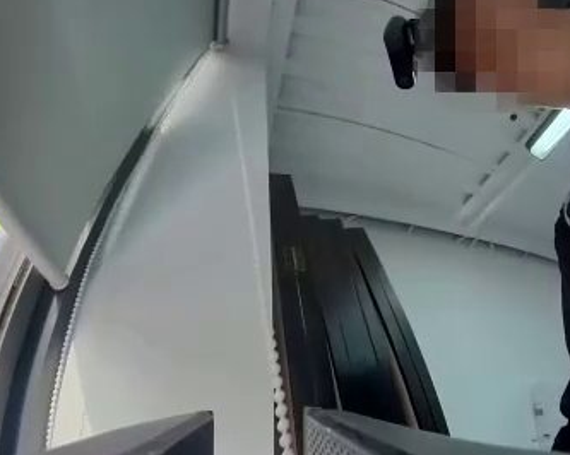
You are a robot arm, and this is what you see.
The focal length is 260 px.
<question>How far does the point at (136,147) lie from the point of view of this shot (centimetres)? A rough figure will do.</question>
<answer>I'd estimate 44 cm.</answer>
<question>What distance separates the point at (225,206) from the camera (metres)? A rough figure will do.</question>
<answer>0.40 m, roughly.</answer>
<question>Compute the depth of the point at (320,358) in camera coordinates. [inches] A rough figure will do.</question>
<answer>The camera is 13 in from the point at (320,358).</answer>
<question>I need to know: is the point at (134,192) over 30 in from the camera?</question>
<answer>No</answer>
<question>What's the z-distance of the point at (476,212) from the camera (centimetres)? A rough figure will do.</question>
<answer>I'd estimate 209 cm.</answer>
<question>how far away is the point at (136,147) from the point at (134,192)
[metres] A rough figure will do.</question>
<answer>Roughly 0.10 m.</answer>
